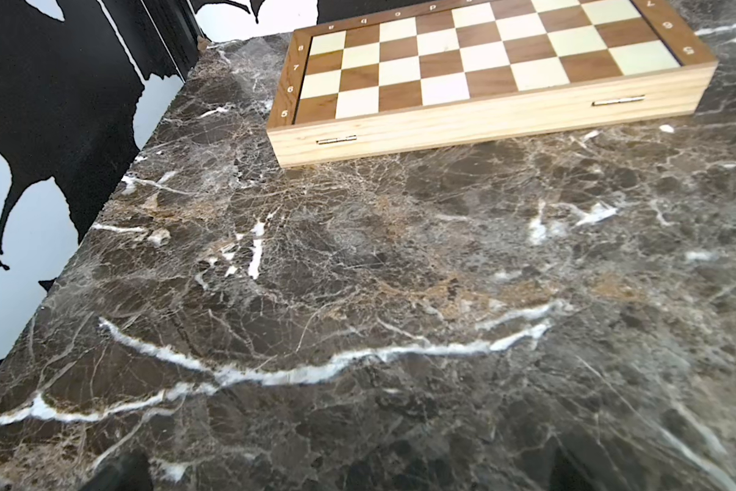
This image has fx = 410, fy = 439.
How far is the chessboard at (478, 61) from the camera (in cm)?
23.3
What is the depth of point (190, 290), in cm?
22.6
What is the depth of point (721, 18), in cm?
27.1
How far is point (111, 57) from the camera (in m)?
0.368
